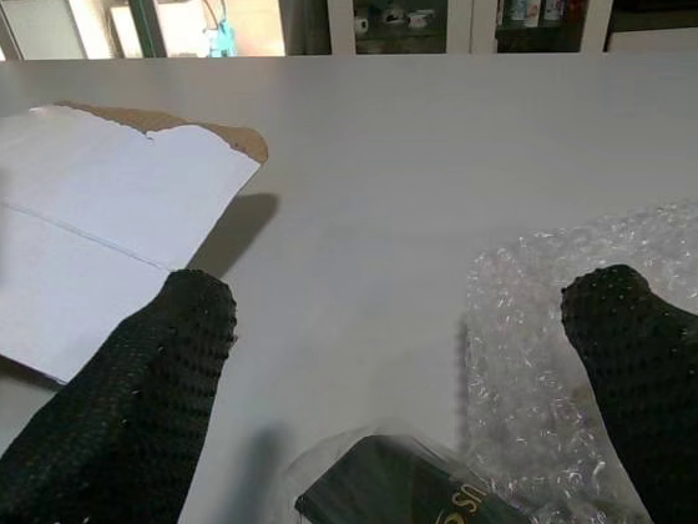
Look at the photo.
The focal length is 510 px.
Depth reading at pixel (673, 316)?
0.075 m.
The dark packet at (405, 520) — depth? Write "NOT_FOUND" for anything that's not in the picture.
0.096 m.
